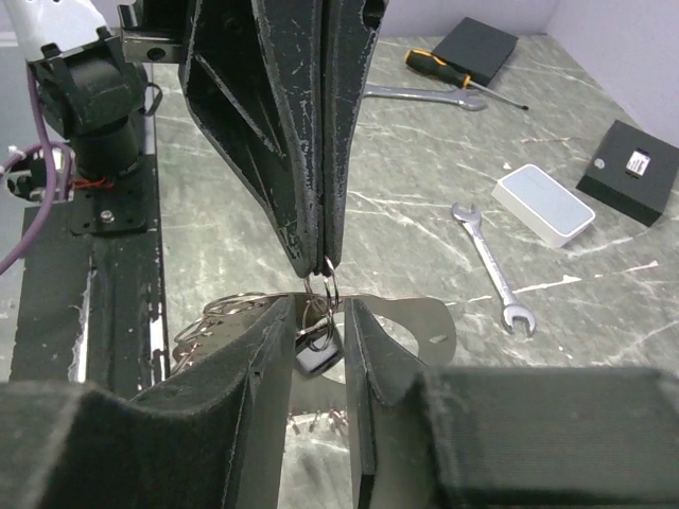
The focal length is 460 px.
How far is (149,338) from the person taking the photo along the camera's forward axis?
401 millimetres

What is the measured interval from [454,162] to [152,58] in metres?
0.490

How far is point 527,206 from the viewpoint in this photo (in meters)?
0.536

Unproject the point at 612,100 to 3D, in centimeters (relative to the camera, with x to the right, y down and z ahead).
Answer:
(44.4, -25.1, 74.2)

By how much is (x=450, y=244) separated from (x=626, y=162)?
0.294 metres

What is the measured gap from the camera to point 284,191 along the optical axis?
15.0 centimetres

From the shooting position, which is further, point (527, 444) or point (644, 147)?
point (644, 147)

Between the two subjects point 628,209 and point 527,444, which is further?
point 628,209

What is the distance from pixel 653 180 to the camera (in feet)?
1.929

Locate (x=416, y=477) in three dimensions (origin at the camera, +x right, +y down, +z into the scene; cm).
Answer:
(0.7, 1.9, 4.0)

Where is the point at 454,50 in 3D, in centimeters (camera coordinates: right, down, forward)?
(18.0, -32.0, 71.6)

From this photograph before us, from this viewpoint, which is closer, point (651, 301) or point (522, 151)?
point (651, 301)

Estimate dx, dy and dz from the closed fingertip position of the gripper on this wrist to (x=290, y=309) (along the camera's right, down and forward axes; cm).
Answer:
(-0.8, -0.2, -1.3)

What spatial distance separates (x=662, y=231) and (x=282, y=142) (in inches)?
23.55

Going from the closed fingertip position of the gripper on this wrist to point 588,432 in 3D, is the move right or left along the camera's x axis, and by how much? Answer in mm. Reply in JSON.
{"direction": "right", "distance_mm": 23}

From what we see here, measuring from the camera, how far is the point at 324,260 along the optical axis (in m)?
0.150

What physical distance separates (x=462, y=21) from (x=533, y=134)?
266 mm

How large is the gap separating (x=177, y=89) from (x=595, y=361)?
0.594 meters

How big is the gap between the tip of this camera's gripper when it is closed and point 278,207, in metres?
0.037

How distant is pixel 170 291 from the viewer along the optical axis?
43.3 cm

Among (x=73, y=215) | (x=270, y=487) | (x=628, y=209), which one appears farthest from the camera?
(x=628, y=209)

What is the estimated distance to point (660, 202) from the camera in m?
0.565

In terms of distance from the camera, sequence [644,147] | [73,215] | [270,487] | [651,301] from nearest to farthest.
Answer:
[270,487] < [73,215] < [651,301] < [644,147]

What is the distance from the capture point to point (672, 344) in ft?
1.541

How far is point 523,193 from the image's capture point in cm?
54.6

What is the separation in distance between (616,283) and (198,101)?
50.6 cm

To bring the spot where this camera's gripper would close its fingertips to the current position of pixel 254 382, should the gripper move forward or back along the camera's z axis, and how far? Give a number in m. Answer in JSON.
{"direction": "back", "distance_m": 0.066}
